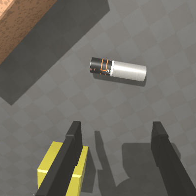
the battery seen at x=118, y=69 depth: 132mm
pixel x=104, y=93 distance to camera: 159mm
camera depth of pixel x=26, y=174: 221mm
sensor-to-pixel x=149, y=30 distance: 129mm
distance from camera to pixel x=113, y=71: 134mm
